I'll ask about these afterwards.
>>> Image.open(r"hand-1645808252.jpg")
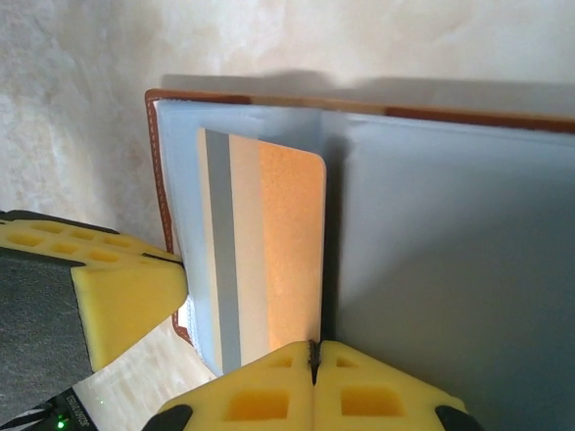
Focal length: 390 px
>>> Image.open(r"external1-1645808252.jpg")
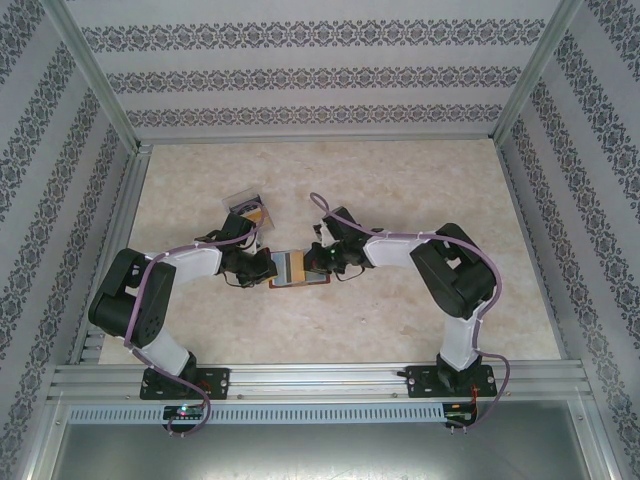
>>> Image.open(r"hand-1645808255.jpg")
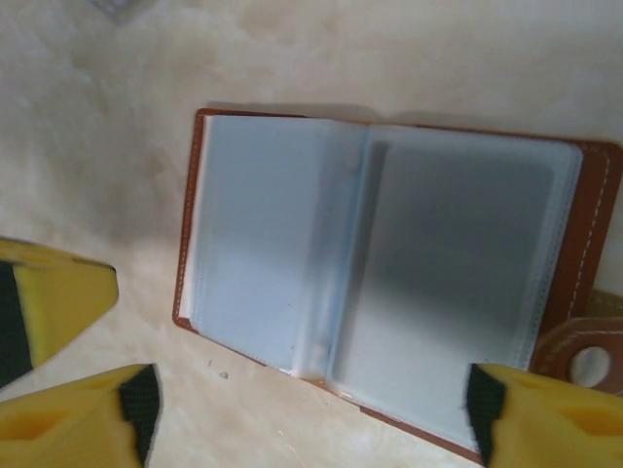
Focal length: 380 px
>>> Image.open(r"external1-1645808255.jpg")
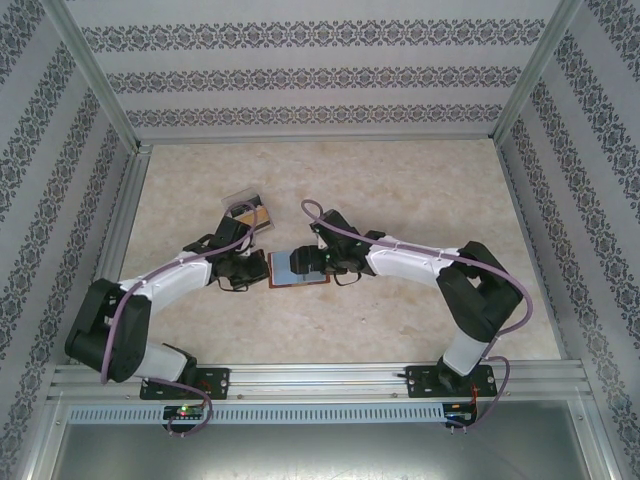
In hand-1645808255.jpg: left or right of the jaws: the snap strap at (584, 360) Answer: right
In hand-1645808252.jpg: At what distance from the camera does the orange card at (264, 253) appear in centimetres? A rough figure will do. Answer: 10 centimetres
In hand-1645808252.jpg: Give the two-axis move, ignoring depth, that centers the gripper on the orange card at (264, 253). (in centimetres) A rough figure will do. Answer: left by 1 centimetre and up by 2 centimetres
